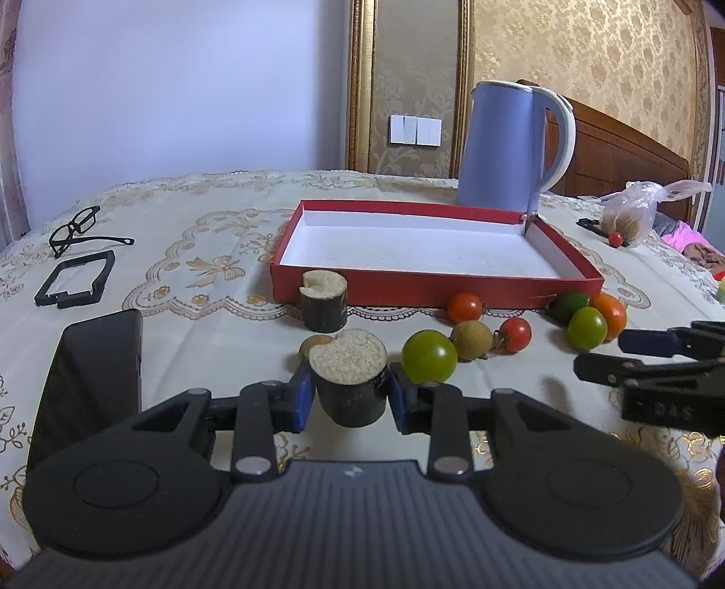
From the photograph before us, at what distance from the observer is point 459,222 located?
42.3 centimetres

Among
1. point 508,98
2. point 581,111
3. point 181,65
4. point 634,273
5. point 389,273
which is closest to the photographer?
point 389,273

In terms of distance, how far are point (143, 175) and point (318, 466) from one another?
1.129m

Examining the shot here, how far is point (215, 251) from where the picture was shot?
35.2 centimetres

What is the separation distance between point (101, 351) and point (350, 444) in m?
0.181

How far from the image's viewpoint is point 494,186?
0.485 m

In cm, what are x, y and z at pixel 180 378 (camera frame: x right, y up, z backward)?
(-10.8, -5.8, -18.8)

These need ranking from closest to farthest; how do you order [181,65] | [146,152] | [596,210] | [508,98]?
[508,98] → [596,210] → [181,65] → [146,152]

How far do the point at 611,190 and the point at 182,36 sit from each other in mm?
1769

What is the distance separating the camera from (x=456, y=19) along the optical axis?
784 mm

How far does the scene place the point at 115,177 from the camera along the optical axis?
0.860 m

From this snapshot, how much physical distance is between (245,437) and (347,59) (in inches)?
40.21

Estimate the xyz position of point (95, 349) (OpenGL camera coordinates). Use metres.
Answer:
(-0.184, -0.045, -0.187)

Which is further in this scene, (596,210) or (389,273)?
(596,210)

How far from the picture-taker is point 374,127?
920mm

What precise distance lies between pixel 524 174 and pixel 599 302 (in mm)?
304

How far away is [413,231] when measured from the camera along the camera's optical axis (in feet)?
1.363

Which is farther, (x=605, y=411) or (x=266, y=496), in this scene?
(x=605, y=411)

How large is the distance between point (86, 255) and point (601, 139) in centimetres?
169.3

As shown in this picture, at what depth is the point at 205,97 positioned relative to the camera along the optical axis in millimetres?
834

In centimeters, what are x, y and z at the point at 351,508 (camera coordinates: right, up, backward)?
(0.0, -3.8, -5.0)

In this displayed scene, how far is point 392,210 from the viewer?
0.419m
